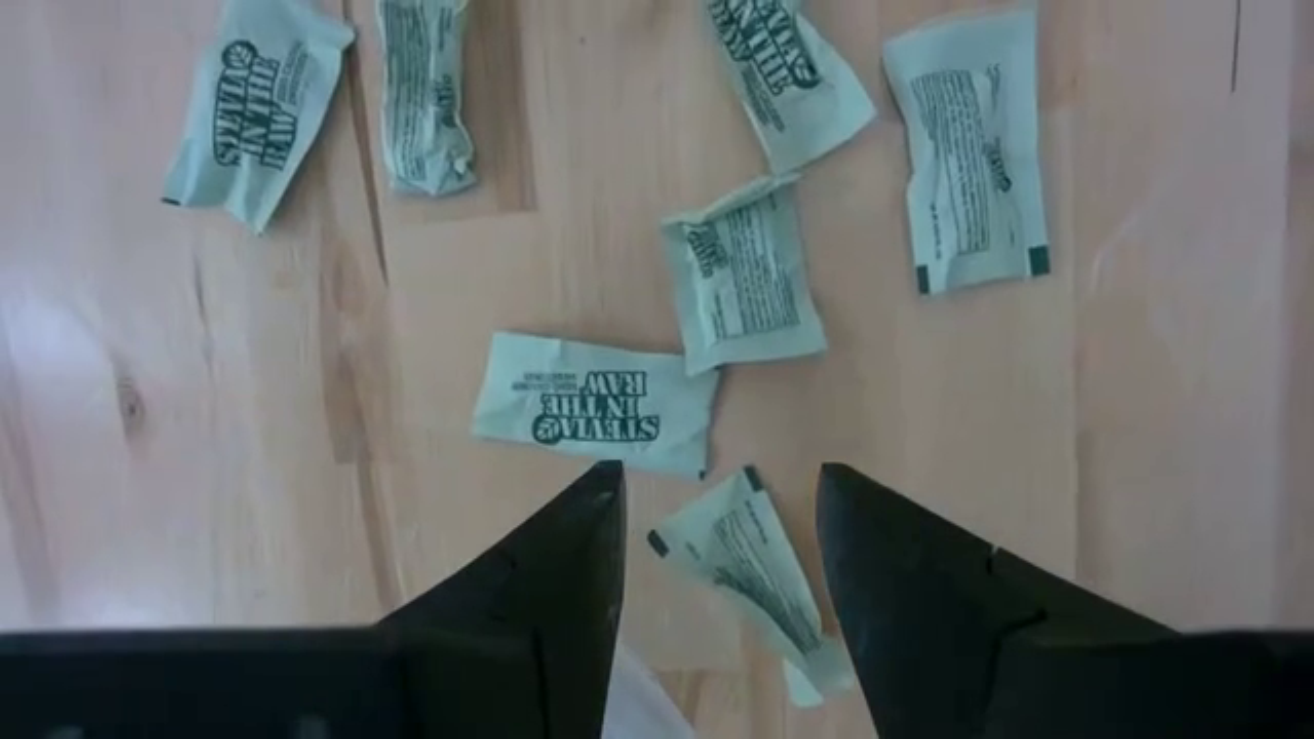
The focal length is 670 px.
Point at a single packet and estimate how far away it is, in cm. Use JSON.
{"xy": [744, 565], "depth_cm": 17.2}
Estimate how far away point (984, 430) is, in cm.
16.6
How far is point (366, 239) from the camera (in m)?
0.176
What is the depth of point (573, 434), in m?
0.173
